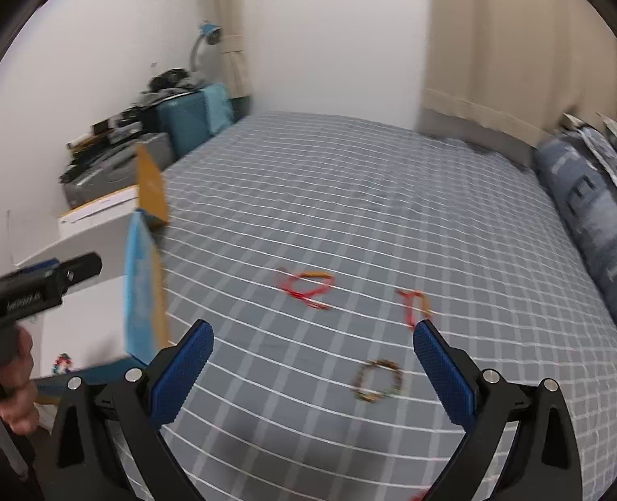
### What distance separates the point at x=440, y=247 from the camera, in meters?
0.465 m

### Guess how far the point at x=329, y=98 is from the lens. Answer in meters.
0.983 m

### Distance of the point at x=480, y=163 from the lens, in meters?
0.753 m

